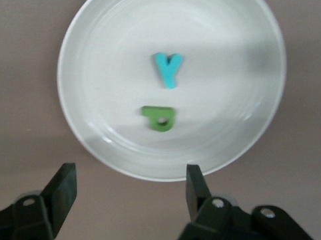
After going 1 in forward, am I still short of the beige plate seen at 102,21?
yes
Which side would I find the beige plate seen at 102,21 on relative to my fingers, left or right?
left
